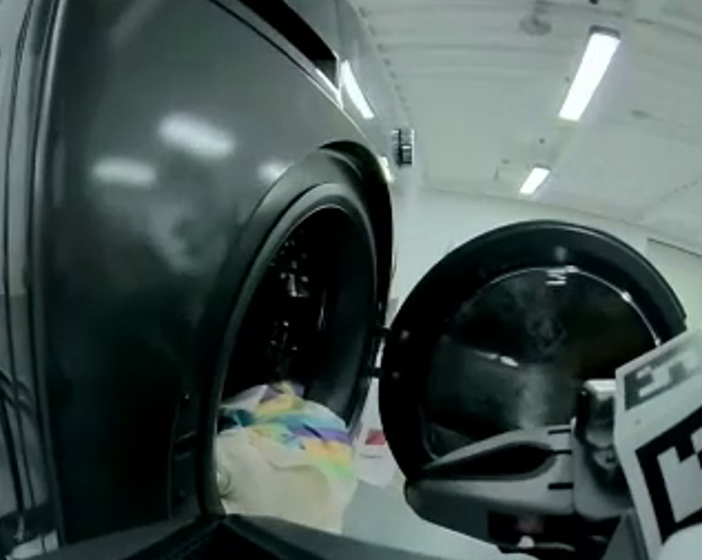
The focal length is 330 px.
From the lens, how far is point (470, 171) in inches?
244.30

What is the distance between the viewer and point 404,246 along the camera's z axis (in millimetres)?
6634

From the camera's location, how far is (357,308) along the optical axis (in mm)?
532

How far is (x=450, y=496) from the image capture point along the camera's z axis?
17.5 centimetres

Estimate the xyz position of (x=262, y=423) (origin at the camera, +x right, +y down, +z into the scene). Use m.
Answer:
(-0.111, 0.196, 0.421)

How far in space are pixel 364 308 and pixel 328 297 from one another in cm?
5.6

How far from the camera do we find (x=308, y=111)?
0.766 ft

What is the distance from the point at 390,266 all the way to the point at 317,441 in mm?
280

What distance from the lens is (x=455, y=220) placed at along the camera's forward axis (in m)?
6.591

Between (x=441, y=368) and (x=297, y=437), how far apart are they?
0.237 m

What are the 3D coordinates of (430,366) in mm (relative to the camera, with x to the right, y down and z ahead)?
(123, 125, 520)

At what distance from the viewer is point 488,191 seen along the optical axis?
256.41 inches

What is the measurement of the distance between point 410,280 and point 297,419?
620.0cm

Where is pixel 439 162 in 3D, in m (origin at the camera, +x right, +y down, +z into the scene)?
(1.543, -1.968, 6.020)

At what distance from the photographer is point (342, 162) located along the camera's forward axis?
0.318 m

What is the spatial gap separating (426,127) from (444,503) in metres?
5.112

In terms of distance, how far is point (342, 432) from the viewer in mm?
468

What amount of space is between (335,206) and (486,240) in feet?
0.895
